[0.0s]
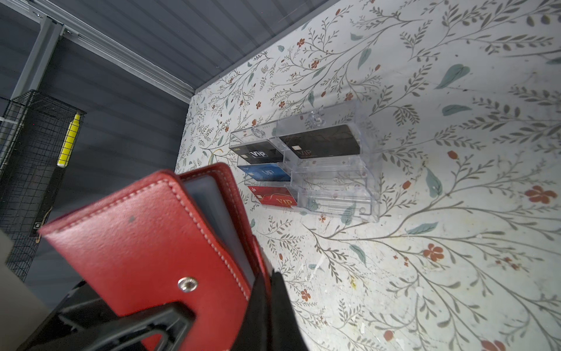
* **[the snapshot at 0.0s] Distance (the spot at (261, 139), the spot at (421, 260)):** 22.0 cm
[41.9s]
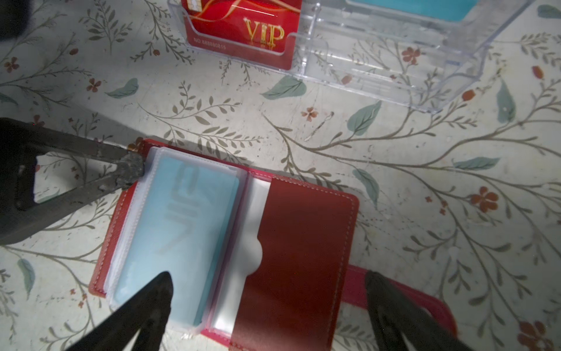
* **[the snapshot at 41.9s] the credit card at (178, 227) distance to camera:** 12.4 cm
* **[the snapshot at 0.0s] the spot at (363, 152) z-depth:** 21.6 cm
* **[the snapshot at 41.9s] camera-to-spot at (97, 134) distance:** 15.6 cm
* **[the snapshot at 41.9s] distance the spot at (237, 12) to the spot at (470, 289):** 22.1 cm
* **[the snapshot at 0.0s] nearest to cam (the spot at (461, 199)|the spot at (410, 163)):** The spot at (461, 199)
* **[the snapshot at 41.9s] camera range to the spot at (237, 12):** 13.2 cm
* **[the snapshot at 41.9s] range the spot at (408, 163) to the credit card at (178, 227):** 15.8 cm
